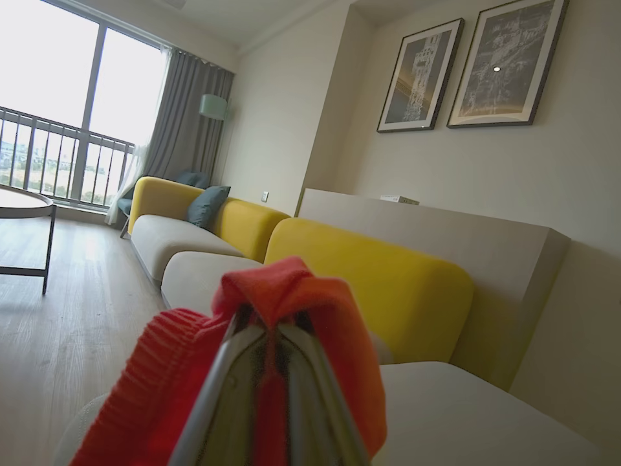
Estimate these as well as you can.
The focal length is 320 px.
- Has the point at (300,228) got more than 200 centimetres of space between it and the camera? (Y/N)
- N.
- Has the point at (8,246) got more than 80 centimetres of space between it and the camera? (Y/N)
- Y.
- Has the point at (595,369) got more than 90 centimetres of space between it and the camera? (Y/N)
- Y.
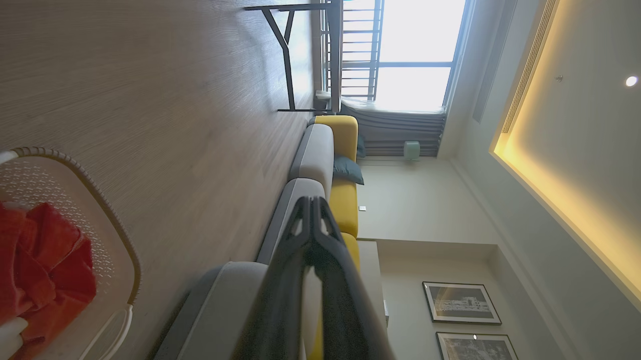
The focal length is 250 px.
- Has the point at (478,182) got more than 200 centimetres of space between it and the camera? (Y/N)
- Y.
- Has the point at (74,66) got more than 20 centimetres of space between it and the camera? (Y/N)
- Y.
- Has the point at (449,260) got more than 600 centimetres of space between it and the camera? (Y/N)
- N.
